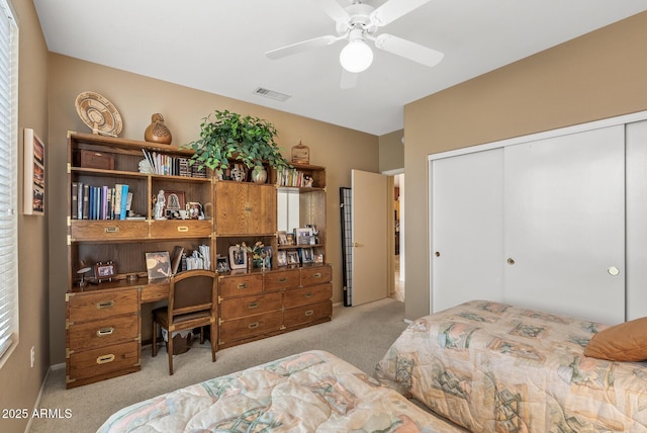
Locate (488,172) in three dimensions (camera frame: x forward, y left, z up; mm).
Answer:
(3057, -1670, 444)

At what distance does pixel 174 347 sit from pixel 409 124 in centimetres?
353

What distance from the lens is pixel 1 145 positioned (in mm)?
1447

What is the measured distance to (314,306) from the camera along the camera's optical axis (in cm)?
371

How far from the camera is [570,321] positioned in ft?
6.64

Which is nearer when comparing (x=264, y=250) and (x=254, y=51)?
(x=254, y=51)

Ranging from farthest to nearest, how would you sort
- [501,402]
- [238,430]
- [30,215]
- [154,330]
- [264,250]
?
[264,250], [154,330], [30,215], [501,402], [238,430]

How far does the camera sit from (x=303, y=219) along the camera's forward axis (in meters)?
4.24

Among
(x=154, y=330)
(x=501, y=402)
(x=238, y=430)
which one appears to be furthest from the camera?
(x=154, y=330)

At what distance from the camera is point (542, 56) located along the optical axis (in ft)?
8.68

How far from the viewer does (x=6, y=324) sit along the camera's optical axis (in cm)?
149

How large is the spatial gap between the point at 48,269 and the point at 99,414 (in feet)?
4.24

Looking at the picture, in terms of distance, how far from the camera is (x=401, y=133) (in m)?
4.80

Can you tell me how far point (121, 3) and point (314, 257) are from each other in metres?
3.14

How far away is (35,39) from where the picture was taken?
82.0 inches

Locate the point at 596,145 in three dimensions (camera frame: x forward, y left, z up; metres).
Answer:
(2.38, -2.15, 0.56)

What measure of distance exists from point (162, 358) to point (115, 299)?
2.50 ft

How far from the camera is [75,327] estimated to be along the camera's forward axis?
232 cm

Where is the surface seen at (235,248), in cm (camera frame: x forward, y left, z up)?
(346, 101, -36)

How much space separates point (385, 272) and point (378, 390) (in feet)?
12.6

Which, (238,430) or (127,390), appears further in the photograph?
(127,390)

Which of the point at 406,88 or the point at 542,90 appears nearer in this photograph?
the point at 542,90

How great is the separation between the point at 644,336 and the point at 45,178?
4042mm
